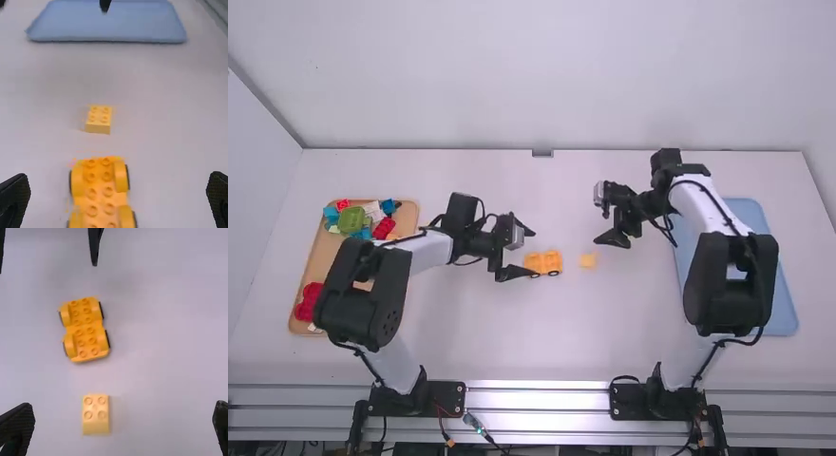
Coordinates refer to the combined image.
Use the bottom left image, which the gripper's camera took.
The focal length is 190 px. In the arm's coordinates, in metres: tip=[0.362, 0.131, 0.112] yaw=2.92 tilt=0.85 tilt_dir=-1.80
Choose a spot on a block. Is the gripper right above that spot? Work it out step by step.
Block: pixel (96, 414)
Where the gripper would land: (123, 417)
Gap right in the picture ≈ -0.032 m
Gap up in the picture ≈ 0.003 m
Picture right, in the arm's axes = (cos(yaw), sin(yaw)) = (cos(2.92), sin(2.92)) = (-0.976, 0.220)
Picture up, in the arm's axes = (-sin(yaw), cos(yaw)) = (-0.220, -0.976)
Move = gap right × picture right + gap up × picture up = -0.032 × (-0.976, 0.220) + 0.003 × (-0.220, -0.976) = (0.031, -0.010) m
Target = tip + move = (0.362, 0.131) + (0.031, -0.010) = (0.393, 0.121) m
Length of the move = √(0.031² + (-0.010)²) = 0.033 m
Lined up (within 0.02 m)? 0.033 ≥ 0.02, so no
